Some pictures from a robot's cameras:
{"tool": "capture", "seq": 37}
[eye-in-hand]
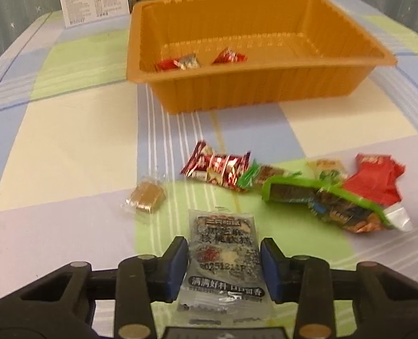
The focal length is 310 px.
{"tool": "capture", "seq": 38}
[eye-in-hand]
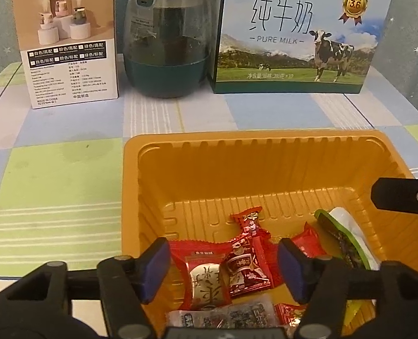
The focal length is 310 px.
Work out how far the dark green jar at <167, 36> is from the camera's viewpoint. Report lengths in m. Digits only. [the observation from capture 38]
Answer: 0.357
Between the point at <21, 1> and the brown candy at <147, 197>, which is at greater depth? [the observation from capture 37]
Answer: point at <21, 1>
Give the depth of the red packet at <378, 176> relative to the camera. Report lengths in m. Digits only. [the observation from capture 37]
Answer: 0.207
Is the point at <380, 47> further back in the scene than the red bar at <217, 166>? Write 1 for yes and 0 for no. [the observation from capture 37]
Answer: 1
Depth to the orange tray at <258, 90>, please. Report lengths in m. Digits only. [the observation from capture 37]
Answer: 0.292
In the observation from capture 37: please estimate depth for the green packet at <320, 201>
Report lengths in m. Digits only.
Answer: 0.202
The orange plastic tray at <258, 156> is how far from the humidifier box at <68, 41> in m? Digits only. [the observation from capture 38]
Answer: 0.282
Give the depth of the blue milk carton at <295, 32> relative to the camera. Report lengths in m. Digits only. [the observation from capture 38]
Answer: 0.402
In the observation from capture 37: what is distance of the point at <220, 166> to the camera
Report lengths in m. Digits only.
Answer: 0.239
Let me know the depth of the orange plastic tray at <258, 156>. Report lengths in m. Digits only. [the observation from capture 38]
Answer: 0.285
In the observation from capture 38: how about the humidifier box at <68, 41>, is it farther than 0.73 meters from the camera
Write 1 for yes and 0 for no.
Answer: 0
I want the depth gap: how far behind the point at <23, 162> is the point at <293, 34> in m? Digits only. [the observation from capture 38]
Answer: 0.080
